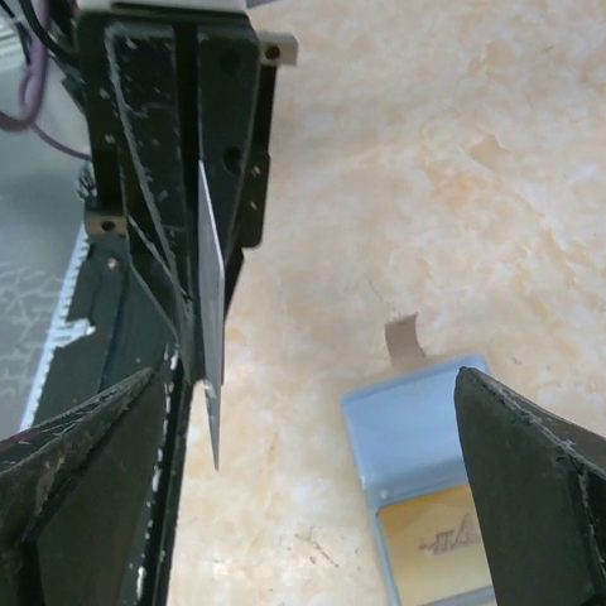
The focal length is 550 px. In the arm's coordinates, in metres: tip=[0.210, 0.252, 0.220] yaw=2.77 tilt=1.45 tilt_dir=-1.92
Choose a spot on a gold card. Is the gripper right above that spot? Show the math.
Gold card: pixel (428, 524)
Going straight down, the gripper lands at: (395, 528)
Gap right in the picture ≈ 0.019 m
Gap up in the picture ≈ 0.001 m
Picture right, in the arm's axes = (cos(yaw), sin(yaw)) = (cos(2.77), sin(2.77)) = (-0.932, 0.363)
Picture up, in the arm's axes = (-sin(yaw), cos(yaw)) = (-0.363, -0.932)
Move = gap right · picture right + gap up · picture up = 0.019 · (-0.932, 0.363) + 0.001 · (-0.363, -0.932) = (-0.018, 0.006) m
Goal = tip + move = (0.210, 0.252) + (-0.018, 0.006) = (0.192, 0.258) m
Distance to move = √((-0.018)² + 0.006²) = 0.019 m
Lined up (within 0.02 m)? 0.019 < 0.02, so yes
